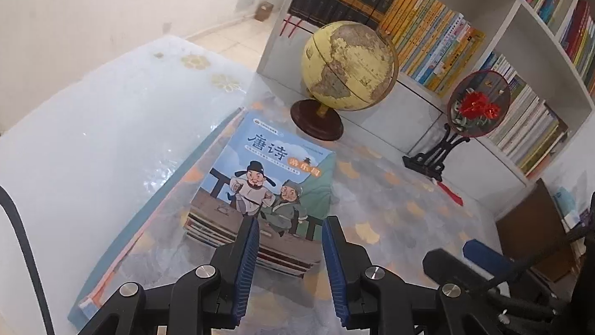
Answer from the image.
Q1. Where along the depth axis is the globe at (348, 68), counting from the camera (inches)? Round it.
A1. About 17 inches.

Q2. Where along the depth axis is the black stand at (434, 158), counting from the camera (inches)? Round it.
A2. About 26 inches.

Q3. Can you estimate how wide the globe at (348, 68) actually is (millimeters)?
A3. About 175 millimeters.

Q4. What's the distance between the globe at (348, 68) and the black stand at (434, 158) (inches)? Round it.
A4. About 16 inches.

